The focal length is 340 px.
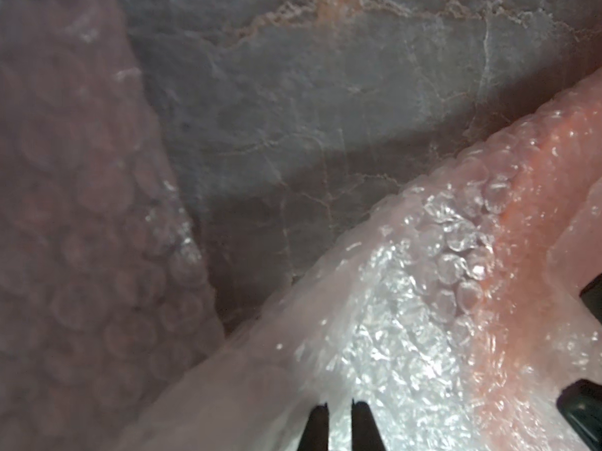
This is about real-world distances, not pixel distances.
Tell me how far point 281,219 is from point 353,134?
1.28 inches

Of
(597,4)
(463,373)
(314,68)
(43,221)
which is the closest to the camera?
(43,221)

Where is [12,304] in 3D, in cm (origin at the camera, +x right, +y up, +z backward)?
(-5.5, -1.4, -7.2)

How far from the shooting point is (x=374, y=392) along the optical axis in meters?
0.105

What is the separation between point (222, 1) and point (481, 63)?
0.091 meters

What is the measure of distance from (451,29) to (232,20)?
0.242 ft

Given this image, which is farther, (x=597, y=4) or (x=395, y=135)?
(x=597, y=4)

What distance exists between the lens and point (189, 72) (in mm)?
82

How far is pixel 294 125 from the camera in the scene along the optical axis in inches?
3.67

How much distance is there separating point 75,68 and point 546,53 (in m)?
0.162

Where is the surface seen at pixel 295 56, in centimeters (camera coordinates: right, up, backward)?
(-0.1, 4.2, -9.1)

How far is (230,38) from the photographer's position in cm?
8.4

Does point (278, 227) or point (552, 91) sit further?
point (552, 91)

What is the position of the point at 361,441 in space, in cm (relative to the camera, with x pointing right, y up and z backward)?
(1.4, -4.6, -7.6)

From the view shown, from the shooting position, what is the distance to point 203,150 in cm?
8.6

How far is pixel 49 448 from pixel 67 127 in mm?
63

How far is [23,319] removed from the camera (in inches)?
2.87

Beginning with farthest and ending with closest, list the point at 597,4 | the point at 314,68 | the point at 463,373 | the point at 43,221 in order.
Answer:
1. the point at 597,4
2. the point at 463,373
3. the point at 314,68
4. the point at 43,221

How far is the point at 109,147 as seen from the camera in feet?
0.254

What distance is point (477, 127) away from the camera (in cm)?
12.1

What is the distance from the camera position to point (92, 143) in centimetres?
7.6

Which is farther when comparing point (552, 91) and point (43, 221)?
point (552, 91)

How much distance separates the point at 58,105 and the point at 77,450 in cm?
6.8
